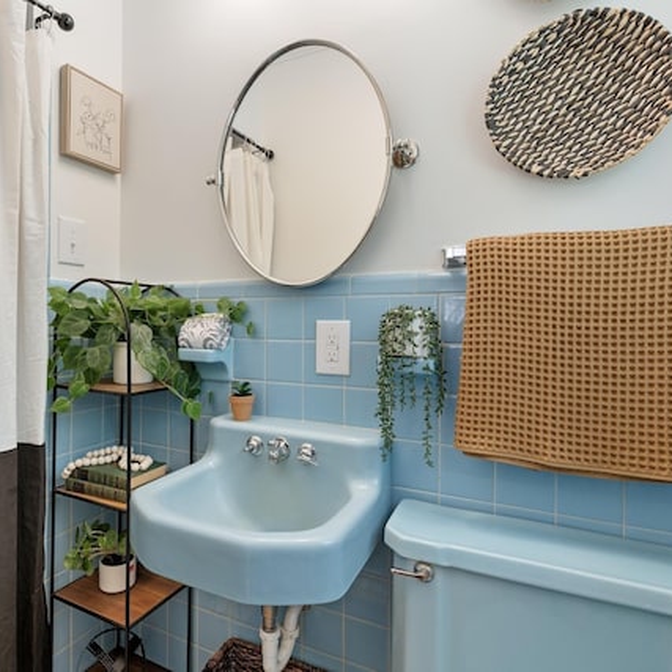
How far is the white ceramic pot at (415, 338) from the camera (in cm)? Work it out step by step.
Opposite edges: (418, 314), (413, 358)
True span ≈ 8.8 cm
Span in pixels = √((418 − 413)² + (358 − 314)²) = 44 px
Focal length ≈ 450 px
Distance = focal length × true span ÷ span in pixels = 450 × 8.8 ÷ 44 = 90.0 cm
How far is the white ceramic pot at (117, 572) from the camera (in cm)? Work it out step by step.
Opposite edges: (114, 554), (114, 594)
True span ≈ 10.4 cm
Span in pixels = 594 − 554 = 40 px
Distance = focal length × true span ÷ span in pixels = 450 × 10.4 ÷ 40 = 117.0 cm
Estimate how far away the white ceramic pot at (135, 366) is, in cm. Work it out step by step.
Opposite edges: (126, 341), (126, 385)
True span ≈ 11.0 cm
Span in pixels = 385 − 341 = 44 px
Distance = focal length × true span ÷ span in pixels = 450 × 11.0 ÷ 44 = 112.5 cm
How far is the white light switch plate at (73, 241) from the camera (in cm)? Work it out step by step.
Opposite edges: (71, 218), (71, 265)
True span ≈ 13.3 cm
Span in pixels = 265 − 218 = 47 px
Distance = focal length × true span ÷ span in pixels = 450 × 13.3 ÷ 47 = 127.3 cm
